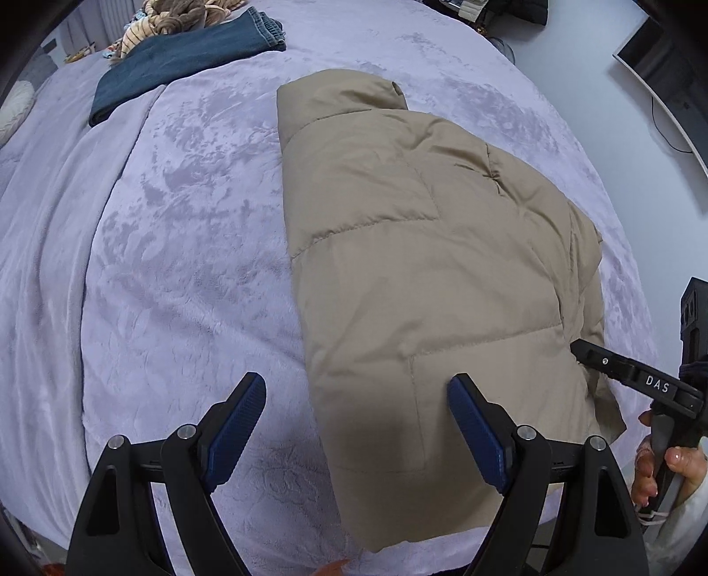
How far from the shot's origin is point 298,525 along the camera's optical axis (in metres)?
0.168

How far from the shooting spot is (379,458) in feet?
0.380

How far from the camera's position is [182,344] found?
212 millimetres

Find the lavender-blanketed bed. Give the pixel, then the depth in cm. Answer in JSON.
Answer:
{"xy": [177, 248], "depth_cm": 23.1}

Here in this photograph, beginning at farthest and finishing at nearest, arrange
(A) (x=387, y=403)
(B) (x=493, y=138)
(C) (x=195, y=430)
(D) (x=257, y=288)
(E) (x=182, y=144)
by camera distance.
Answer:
1. (B) (x=493, y=138)
2. (E) (x=182, y=144)
3. (D) (x=257, y=288)
4. (A) (x=387, y=403)
5. (C) (x=195, y=430)

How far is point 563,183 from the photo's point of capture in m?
0.345

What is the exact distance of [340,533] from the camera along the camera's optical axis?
171 millimetres

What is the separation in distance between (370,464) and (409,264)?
0.103 metres

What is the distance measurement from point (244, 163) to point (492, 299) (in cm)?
29.0

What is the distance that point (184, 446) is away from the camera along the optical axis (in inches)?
2.42

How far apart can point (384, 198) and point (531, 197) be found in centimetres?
12.7

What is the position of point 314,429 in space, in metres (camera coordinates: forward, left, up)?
(0.204, 0.034, -0.102)

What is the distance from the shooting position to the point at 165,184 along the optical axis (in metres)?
0.249

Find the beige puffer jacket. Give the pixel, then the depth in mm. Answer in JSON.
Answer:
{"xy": [425, 248], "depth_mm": 144}

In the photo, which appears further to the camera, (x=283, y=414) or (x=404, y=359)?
(x=283, y=414)

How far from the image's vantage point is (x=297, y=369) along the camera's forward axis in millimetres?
218

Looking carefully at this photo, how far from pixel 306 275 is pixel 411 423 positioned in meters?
0.099

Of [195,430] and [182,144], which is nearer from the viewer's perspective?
[195,430]

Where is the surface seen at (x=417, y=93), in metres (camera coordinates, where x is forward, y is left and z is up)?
(0.337, -0.098, 0.337)
